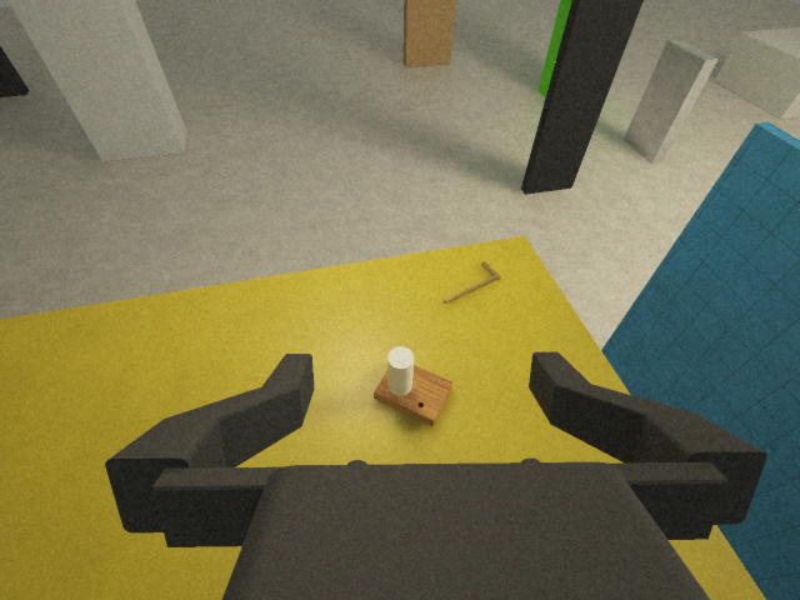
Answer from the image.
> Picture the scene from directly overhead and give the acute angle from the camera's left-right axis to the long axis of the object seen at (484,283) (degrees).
31 deg
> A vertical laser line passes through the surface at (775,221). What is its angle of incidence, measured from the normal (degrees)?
90 deg
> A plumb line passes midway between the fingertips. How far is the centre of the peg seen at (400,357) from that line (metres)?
0.129 m
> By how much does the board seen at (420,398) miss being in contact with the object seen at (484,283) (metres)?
0.098 m
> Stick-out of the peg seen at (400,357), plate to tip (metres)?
0.050 m
